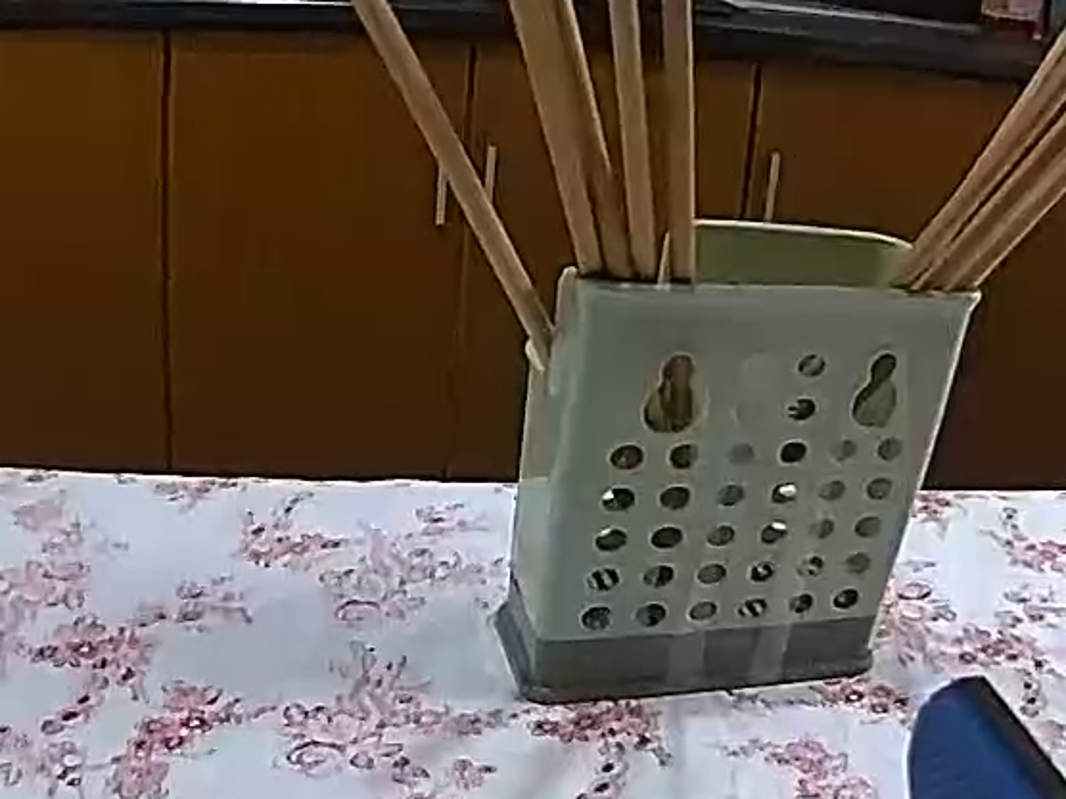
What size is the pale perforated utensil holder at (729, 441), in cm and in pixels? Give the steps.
Actual size ≈ 15.6 cm
Edge pixels: (703, 688), (769, 226)
Size in pixels = √((769 - 703)² + (688 - 226)²) = 467 px
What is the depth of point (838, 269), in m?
0.382
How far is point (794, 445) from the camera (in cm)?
35.2
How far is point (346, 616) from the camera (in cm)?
40.8
